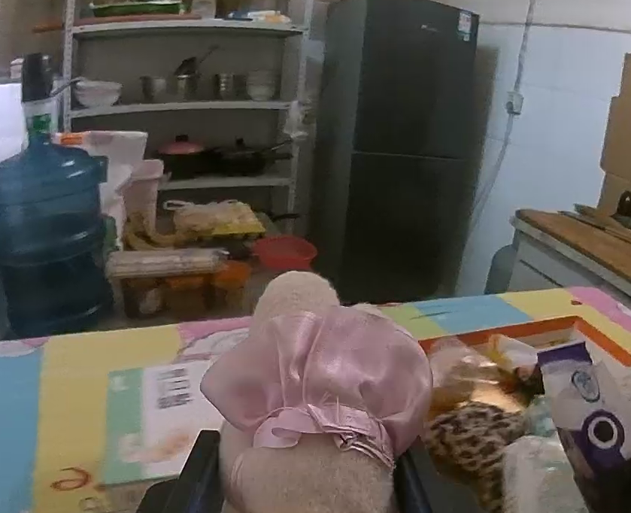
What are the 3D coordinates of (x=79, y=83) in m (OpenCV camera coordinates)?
(-0.940, -0.730, 1.620)

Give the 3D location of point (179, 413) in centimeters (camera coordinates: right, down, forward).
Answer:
(-6.9, 7.7, 21.6)

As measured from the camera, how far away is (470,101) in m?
1.97

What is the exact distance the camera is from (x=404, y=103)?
6.214 feet

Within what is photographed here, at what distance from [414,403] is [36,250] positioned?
934 millimetres

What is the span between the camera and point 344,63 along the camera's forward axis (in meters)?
1.93

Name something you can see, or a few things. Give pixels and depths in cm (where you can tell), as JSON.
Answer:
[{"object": "green-white tissue box", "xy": [165, 417], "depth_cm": 21.2}, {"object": "blue water jug", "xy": [44, 237]}, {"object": "dark fridge", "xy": [398, 147], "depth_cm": 196.7}]

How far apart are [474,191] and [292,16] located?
4.019ft

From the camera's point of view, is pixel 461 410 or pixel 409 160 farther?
pixel 409 160

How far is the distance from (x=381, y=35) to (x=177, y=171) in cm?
103.5

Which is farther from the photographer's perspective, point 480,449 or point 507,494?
point 480,449

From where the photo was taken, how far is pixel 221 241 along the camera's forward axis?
1.40 meters

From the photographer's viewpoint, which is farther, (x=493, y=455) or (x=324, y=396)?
(x=493, y=455)

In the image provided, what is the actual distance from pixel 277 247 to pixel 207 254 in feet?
1.11

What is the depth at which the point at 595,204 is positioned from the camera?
61.61 inches

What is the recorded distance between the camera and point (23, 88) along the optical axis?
2.446ft

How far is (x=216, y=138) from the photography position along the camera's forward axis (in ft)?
7.05

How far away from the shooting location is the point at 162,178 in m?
1.42
